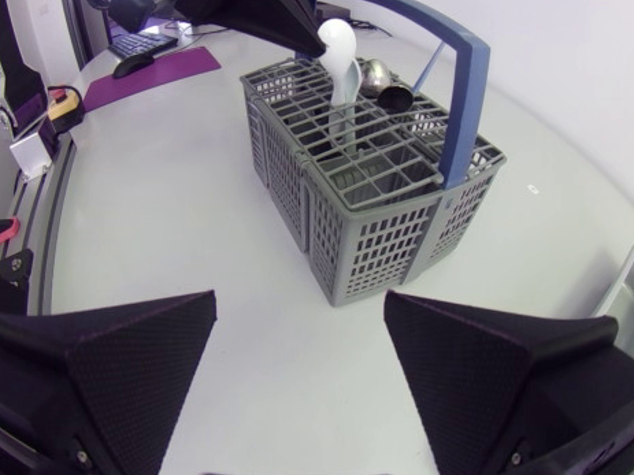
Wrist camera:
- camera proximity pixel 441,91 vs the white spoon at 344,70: white spoon at 344,70
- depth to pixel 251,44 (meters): 0.72
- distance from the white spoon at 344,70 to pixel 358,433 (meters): 0.25
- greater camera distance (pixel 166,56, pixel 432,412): pixel 166,56
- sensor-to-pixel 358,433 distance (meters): 0.19
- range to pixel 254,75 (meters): 0.28
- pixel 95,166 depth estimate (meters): 0.38
